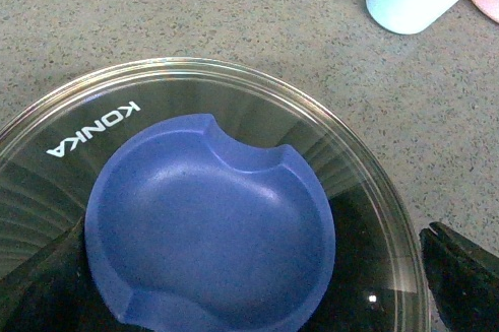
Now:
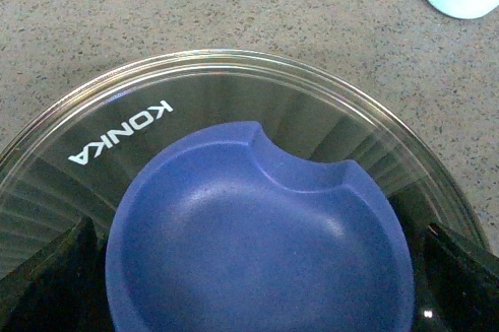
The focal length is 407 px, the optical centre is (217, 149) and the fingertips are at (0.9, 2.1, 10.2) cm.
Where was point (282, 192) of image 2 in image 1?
[231, 172]
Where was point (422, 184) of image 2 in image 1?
[362, 179]
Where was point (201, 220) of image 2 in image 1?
[164, 196]
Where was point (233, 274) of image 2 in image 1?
[190, 238]
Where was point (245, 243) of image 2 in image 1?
[201, 213]
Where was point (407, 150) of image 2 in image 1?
[346, 147]
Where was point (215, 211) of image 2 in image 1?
[176, 189]
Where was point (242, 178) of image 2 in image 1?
[199, 161]
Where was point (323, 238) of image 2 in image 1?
[266, 209]
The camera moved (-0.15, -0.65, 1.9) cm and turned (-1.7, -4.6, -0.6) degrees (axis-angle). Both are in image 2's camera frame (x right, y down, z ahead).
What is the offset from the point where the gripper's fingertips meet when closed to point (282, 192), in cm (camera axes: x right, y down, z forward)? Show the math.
Same point in image 1: (231, 172)
Lens distortion: small
Corrected for the turn = (231, 172) rotated by (1.7, 4.6, 0.6) degrees = (264, 160)
Parallax in y = 160 - 192 = -32 px
Pixels from centre = 160 - 149 = 11 px
Depth = (focal length * move down - pixels from centre * move ahead) / parallax = (407 * (-0.65) - 11 * 1.9) / (-32) = (-264.55 - 20.9) / (-32) = -285.45 / (-32) = 8.9 cm
Right of the camera = (x - centre x) * depth / focal length = (282 - 217) * 8.9 / 407 = 1.4 cm
Down from the camera = (y - centre y) * depth / focal length = (192 - 149) * 8.9 / 407 = 0.9 cm
From the fingertips = (right, down, depth) - fingertips = (1.4, 0.9, 8.9) - (0.9, 2.1, 10.2) = (0.5, -1.2, -1.3) cm
Between the fingers? maybe
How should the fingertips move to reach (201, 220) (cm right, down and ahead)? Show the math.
Same point in image 1: (164, 196)
Lens distortion: small
Corrected for the turn = (164, 196) rotated by (1.7, 4.6, 0.6) degrees = (197, 183)
Parallax in y = 183 - 220 = -37 px
Pixels from centre = 183 - 149 = 34 px
Depth = (focal length * move down - pixels from centre * move ahead) / parallax = (407 * (-0.65) - 34 * 1.9) / (-37) = (-264.55 - 64.6) / (-37) = -329.15 / (-37) = 8.9 cm
Right of the camera = (x - centre x) * depth / focal length = (201 - 217) * 8.9 / 407 = -0.3 cm
Down from the camera = (y - centre y) * depth / focal length = (220 - 149) * 8.9 / 407 = 1.6 cm
From the fingertips = (right, down, depth) - fingertips = (-0.3, 1.6, 8.9) - (0.9, 2.1, 10.2) = (-1.2, -0.5, -1.3) cm
Between the fingers? maybe
